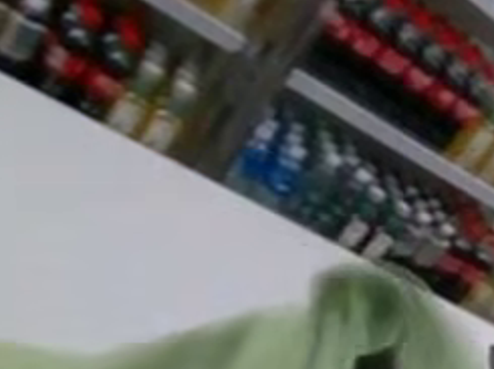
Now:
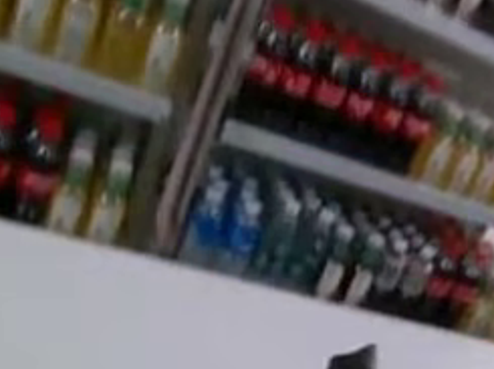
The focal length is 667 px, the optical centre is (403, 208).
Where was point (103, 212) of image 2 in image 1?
[160, 126]
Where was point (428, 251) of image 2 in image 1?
[447, 227]
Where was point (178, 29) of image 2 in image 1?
out of view
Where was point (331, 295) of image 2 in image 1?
[351, 247]
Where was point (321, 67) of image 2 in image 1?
[391, 35]
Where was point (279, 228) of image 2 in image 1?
[317, 176]
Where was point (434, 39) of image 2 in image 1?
out of view
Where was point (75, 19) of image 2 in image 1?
out of view
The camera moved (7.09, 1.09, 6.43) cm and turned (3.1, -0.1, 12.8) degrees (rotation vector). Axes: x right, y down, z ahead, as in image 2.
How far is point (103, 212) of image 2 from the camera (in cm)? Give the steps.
Same point in image 1: (160, 126)
Lens distortion: small
Corrected for the turn = (160, 126) rotated by (-3.1, 0.1, -12.8) degrees = (154, 218)
Parallax in x = 154 - 103 = 51 px
Pixels from centre = 154 - 403 = -249 px
Depth = (focal length * move right - pixels from centre * move ahead) / parallax = (667 * 7.09 - (-249) * 6.43) / 51 = (4729.03 - (-1601.07)) / 51 = 6330.1 / 51 = 124.1 cm
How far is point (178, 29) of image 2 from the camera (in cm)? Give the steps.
Same point in image 1: out of view, so can't triangulate
Depth by eye ~ 121.1 cm
